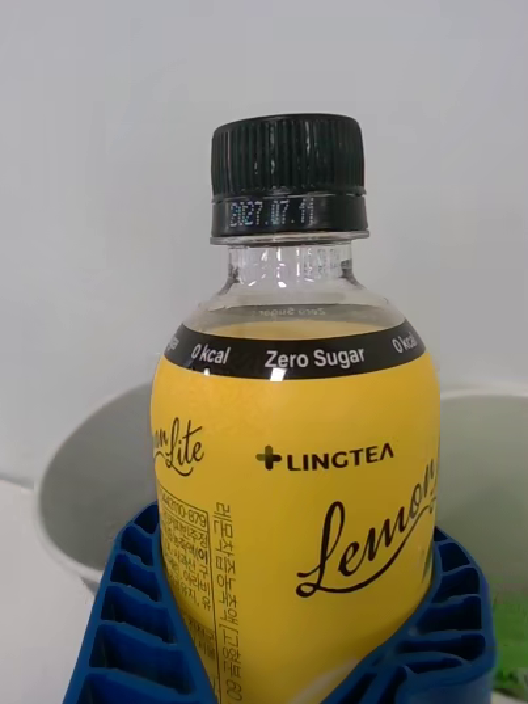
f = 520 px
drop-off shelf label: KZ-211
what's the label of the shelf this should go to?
KZ-211
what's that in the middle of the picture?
it's a plastic bottle with a yellow label and a black cap.
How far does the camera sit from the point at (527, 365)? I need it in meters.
Looks like 0.330 metres.
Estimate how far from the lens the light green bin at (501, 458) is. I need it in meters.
About 0.360 metres.
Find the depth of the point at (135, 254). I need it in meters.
Its depth is about 0.383 metres.
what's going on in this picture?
a blue gripper is around a yellow lingtea bottle, with pale rounded containers behind it against a light wall.
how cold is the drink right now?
can't tell from a photo
